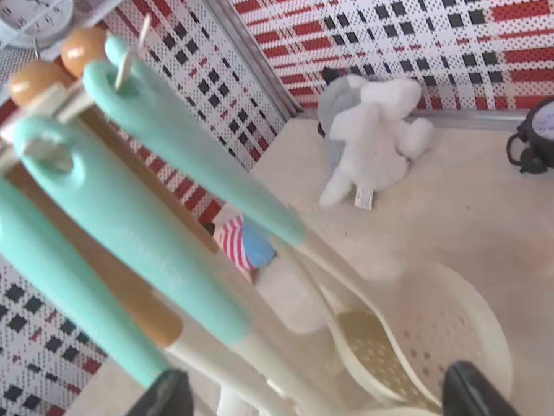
please estimate depth for the point at (348,282)
Give it in centimeters. A rough figure will do.
Answer: 24 centimeters
please estimate depth for the point at (264,215)
Give it in centimeters. A rough figure will do.
Answer: 19 centimeters
please estimate depth for the point at (456,79)
Give it in centimeters. A rough figure will do.
Answer: 63 centimeters
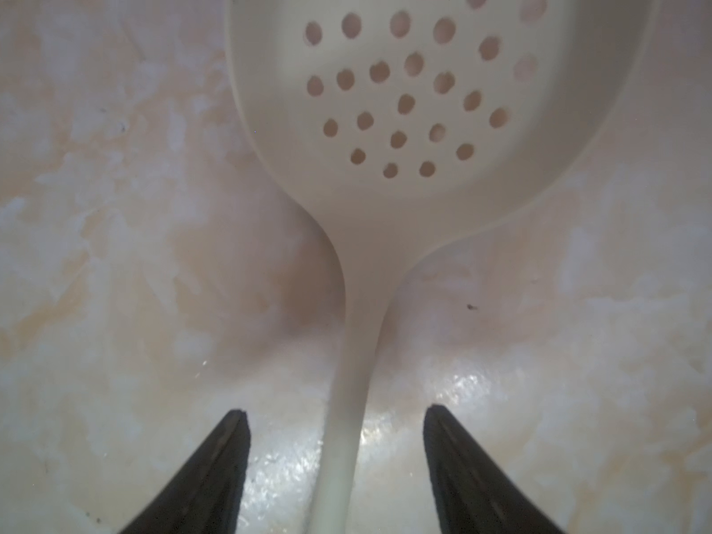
please estimate depth for the point at (447,29)
Give it in centimeters. A rough figure will do.
Answer: 10 centimeters
please estimate depth for the point at (317,301)
Give it in centimeters. A rough figure will do.
Answer: 12 centimeters
please estimate depth for the point at (312,504)
Give it in centimeters. A rough figure will do.
Answer: 13 centimeters
